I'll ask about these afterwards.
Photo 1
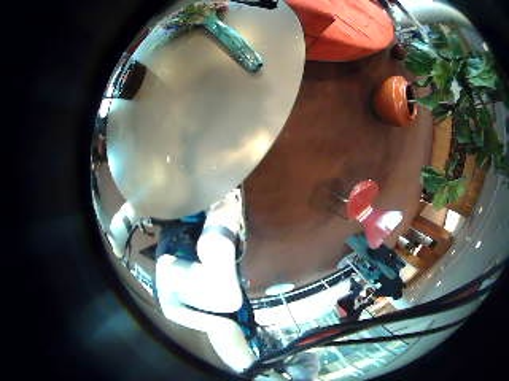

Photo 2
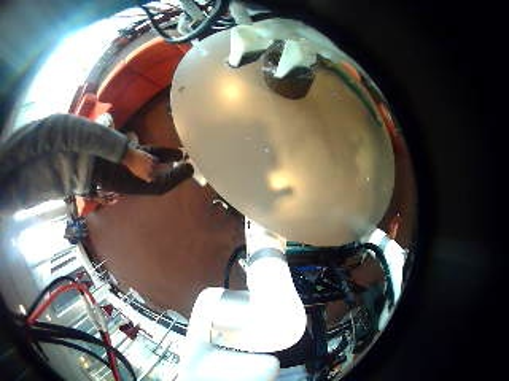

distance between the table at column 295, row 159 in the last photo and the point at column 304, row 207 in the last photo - 11.5 cm
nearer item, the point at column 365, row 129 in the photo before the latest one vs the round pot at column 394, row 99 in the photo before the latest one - the round pot at column 394, row 99 in the photo before the latest one
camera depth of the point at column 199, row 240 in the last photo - 123.9 cm
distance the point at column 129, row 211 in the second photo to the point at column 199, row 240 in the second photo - 117.2 cm
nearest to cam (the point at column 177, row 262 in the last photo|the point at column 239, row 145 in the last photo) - the point at column 239, row 145 in the last photo
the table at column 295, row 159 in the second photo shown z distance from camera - 21.6 cm
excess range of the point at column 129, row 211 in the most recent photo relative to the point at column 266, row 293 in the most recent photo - 144.7 cm
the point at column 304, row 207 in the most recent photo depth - 23.6 cm
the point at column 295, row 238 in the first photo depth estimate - 142.5 cm
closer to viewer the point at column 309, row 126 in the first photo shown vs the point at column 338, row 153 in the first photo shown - the point at column 309, row 126 in the first photo shown
